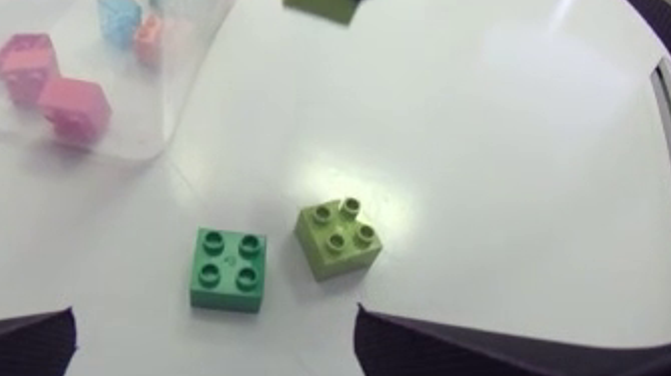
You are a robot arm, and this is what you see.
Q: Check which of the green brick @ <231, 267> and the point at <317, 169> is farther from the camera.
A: The point at <317, 169>.
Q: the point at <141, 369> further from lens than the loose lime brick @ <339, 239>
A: No.
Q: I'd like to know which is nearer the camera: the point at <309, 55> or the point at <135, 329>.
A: The point at <135, 329>.
